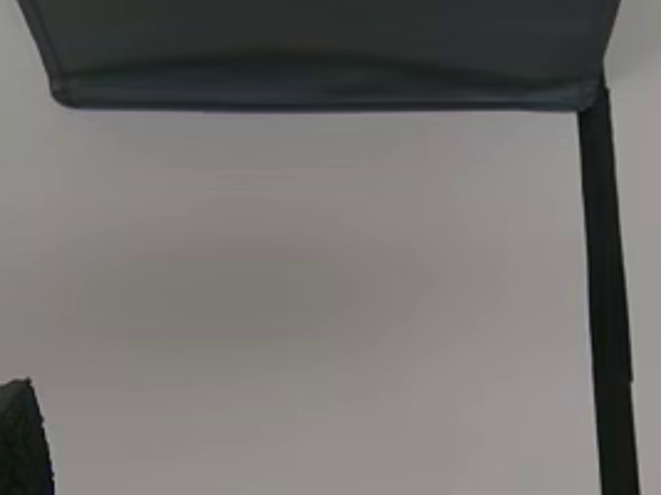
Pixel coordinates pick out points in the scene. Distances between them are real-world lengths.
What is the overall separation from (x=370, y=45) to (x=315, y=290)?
0.126m

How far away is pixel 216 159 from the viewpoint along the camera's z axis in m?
0.532

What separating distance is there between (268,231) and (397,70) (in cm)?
10.8

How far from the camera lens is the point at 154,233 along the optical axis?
510mm

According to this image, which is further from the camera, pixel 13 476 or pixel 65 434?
pixel 65 434

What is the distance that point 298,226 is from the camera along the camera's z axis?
1.665 ft

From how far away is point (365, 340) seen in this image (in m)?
0.472

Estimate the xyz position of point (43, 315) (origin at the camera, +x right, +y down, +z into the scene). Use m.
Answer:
(-0.138, 0.034, 0.489)

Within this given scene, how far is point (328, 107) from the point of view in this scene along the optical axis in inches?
21.23

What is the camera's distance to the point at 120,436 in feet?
1.491

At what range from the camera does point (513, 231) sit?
0.499 m

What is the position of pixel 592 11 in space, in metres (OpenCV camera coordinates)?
(0.129, -0.116, 0.478)

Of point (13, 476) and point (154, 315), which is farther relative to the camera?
point (154, 315)

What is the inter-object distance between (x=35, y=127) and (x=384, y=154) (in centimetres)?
18.7

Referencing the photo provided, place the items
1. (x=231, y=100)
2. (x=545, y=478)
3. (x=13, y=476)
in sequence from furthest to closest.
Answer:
(x=231, y=100) > (x=545, y=478) > (x=13, y=476)

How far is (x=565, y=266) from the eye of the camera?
487mm

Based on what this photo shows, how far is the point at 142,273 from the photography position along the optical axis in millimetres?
498

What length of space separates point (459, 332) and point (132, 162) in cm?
19.7

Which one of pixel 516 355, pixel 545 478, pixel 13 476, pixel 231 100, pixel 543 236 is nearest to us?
pixel 13 476

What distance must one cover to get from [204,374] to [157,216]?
94 millimetres

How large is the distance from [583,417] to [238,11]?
0.253 m

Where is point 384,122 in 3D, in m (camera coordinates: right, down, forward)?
(0.031, -0.067, 0.538)

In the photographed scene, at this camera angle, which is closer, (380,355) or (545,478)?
(545,478)
